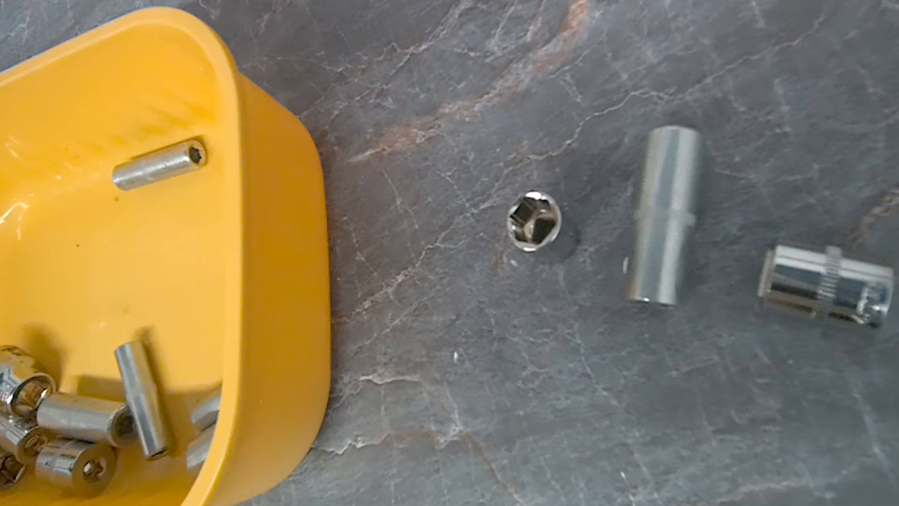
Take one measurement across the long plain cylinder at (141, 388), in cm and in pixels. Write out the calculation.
Actual span ≈ 4.7 cm
Edge pixels: (130, 341), (158, 457)
Span in pixels = √((158 - 130)² + (457 - 341)²) = 119 px
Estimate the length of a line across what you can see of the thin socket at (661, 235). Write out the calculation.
Actual span ≈ 4.7 cm
Edge pixels: (651, 303), (679, 126)
Span in pixels = √((679 - 651)² + (303 - 126)²) = 179 px
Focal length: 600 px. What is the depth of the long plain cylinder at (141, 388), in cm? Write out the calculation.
Distance = focal length × actual span / span in pixels = 600 × 4.7 / 119 = 23.7 cm
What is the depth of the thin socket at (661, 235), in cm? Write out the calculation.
Distance = focal length × actual span / span in pixels = 600 × 4.7 / 179 = 15.8 cm
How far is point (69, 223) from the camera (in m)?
0.30
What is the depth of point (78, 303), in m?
0.28
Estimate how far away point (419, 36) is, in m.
0.23
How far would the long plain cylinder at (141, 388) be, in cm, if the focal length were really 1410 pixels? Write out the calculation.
Distance = focal length × actual span / span in pixels = 1410 × 4.7 / 119 = 55.7 cm
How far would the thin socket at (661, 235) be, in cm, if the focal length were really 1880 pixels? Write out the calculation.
Distance = focal length × actual span / span in pixels = 1880 × 4.7 / 179 = 49.4 cm
